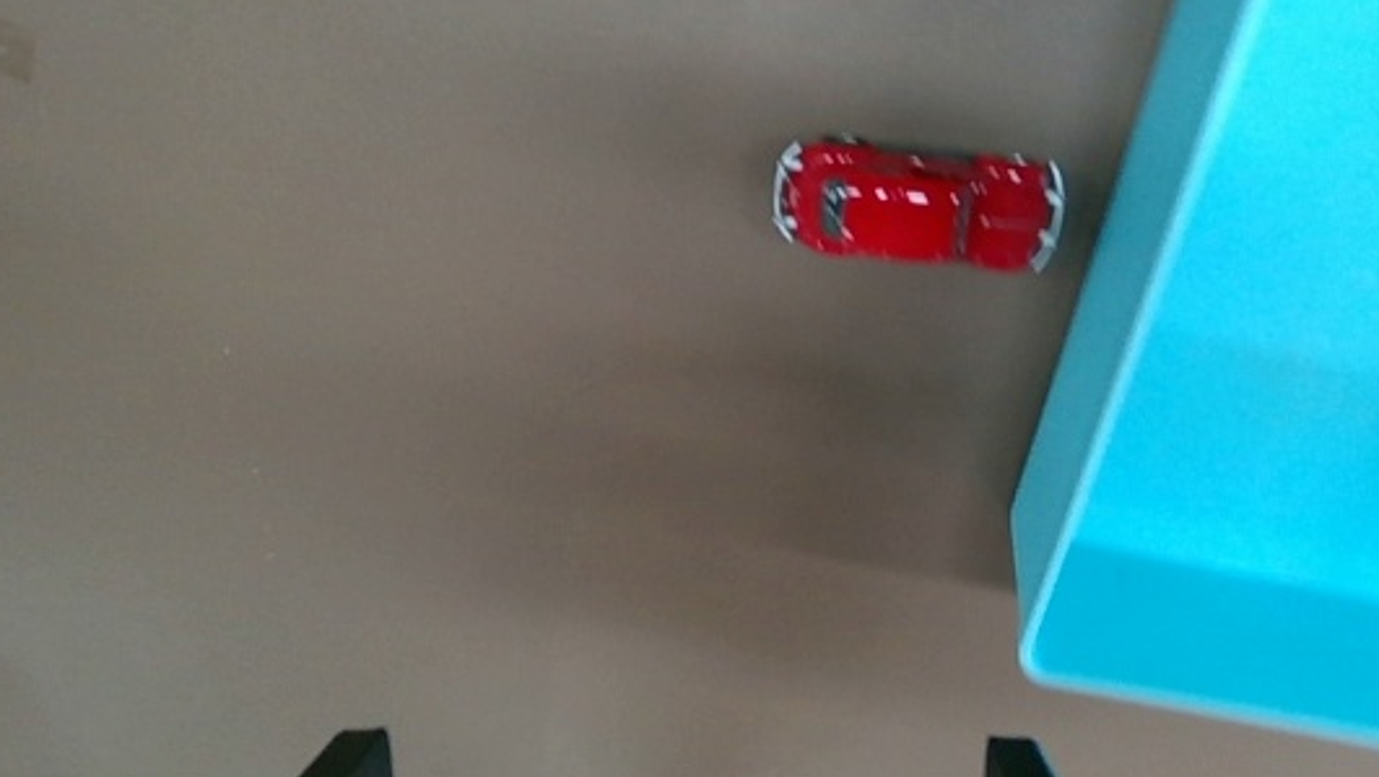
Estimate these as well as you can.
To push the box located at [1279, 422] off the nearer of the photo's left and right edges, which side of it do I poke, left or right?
Left.
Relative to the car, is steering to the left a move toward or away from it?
Away from.
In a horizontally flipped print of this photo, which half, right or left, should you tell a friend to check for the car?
Left.
